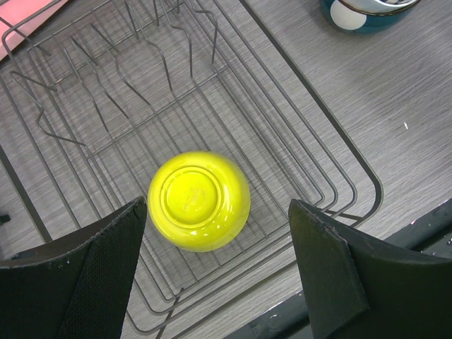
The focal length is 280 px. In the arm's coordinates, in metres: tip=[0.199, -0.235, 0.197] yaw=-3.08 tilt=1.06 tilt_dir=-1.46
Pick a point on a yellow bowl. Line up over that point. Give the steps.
Yellow bowl: pixel (198, 197)
Going straight down, the gripper lands at: (231, 211)
Error right in the image ≈ -0.031 m
Error up in the image ≈ 0.013 m
Image right, in the arm's axes = (cos(yaw), sin(yaw)) = (cos(-3.08), sin(-3.08)) = (-0.998, -0.062)
Image up, in the arm's axes = (-sin(yaw), cos(yaw)) = (0.062, -0.998)
Move = error right · image right + error up · image up = -0.031 · (-0.998, -0.062) + 0.013 · (0.062, -0.998) = (0.032, -0.011) m
Target = tip + move = (0.199, -0.235) + (0.032, -0.011) = (0.231, -0.246) m
Distance to move = √(0.032² + (-0.011)²) = 0.034 m
Lined up to begin with (within 0.02 m)? 0.034 ≥ 0.02, so no
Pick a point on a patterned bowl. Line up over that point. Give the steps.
Patterned bowl: pixel (346, 18)
Going straight down, the gripper lands at: (231, 211)
Error right in the image ≈ 0.125 m
Error up in the image ≈ 0.209 m
Image right, in the arm's axes = (cos(yaw), sin(yaw)) = (cos(-3.08), sin(-3.08)) = (-0.998, -0.062)
Image up, in the arm's axes = (-sin(yaw), cos(yaw)) = (0.062, -0.998)
Move = error right · image right + error up · image up = 0.125 · (-0.998, -0.062) + 0.209 · (0.062, -0.998) = (-0.112, -0.216) m
Target = tip + move = (0.199, -0.235) + (-0.112, -0.216) = (0.087, -0.451) m
Distance to move = √((-0.112)² + (-0.216)²) = 0.243 m
Lined up to begin with (within 0.02 m)? 0.243 ≥ 0.02, so no
